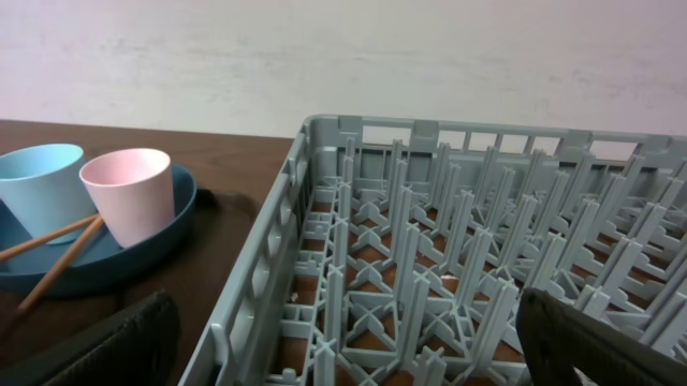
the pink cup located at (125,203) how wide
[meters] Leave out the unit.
0.069
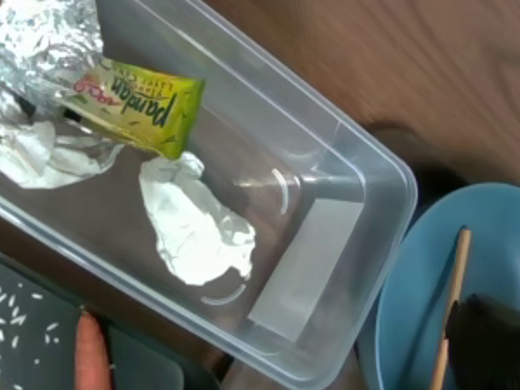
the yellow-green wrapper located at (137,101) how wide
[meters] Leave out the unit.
0.068
